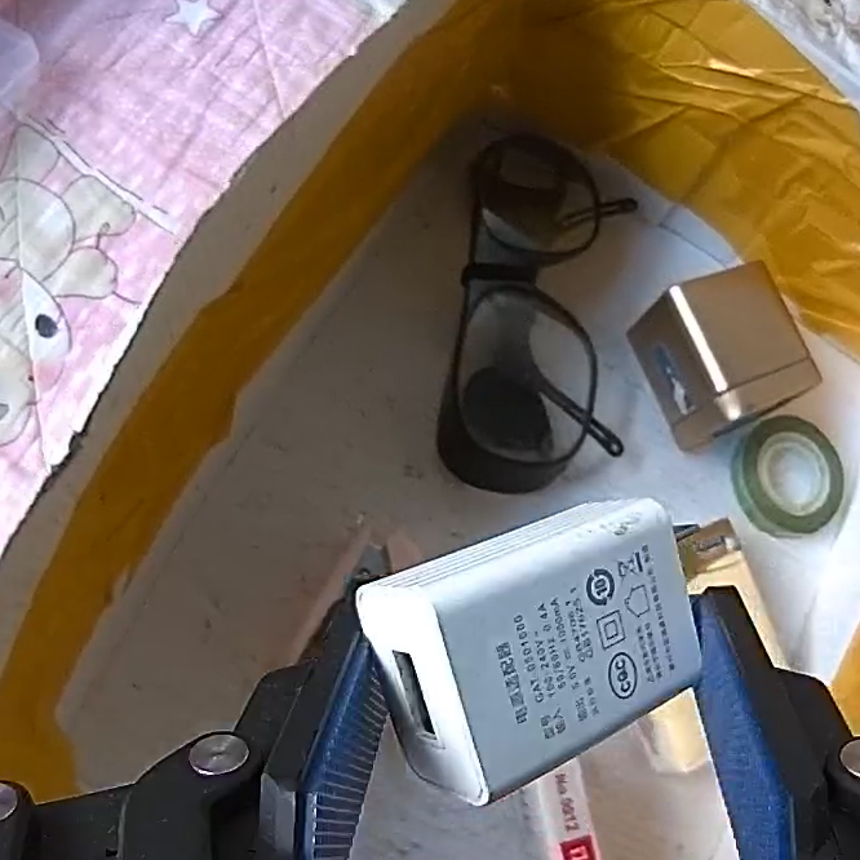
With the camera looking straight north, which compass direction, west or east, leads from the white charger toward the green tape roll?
east
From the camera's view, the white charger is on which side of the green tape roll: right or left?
left
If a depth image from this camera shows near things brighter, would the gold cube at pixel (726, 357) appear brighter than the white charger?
no
